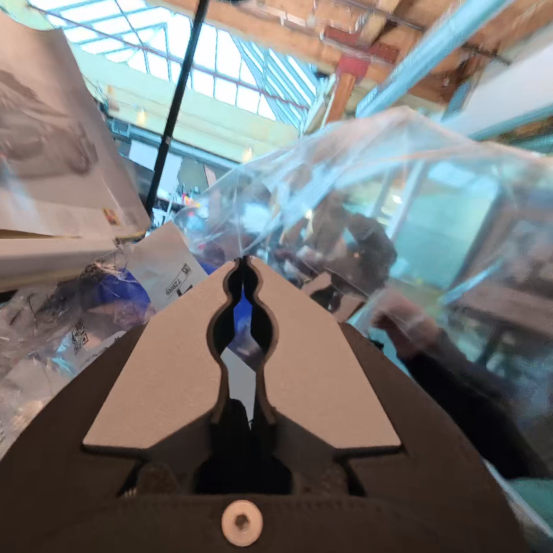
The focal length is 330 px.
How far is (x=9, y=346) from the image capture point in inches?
9.43

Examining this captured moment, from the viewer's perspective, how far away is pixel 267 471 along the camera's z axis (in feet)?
0.912

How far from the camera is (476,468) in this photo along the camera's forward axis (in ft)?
0.205

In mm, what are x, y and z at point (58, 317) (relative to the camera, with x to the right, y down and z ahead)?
(-187, 35, 261)

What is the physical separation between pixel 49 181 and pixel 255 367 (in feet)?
1.077

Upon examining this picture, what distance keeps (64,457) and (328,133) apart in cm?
24.2

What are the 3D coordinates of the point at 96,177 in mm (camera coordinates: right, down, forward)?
(-157, -85, 274)

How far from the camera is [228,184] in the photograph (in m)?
0.198

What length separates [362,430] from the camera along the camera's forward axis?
67 millimetres

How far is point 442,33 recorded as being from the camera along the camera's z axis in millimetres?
2688

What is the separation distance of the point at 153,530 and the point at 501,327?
22.9 centimetres

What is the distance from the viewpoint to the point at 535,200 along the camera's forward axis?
205 millimetres

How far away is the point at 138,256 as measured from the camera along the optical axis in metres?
0.178

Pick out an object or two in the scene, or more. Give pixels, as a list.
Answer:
- clear plastic bag [426,241]

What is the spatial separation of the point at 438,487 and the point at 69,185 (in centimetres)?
27.5
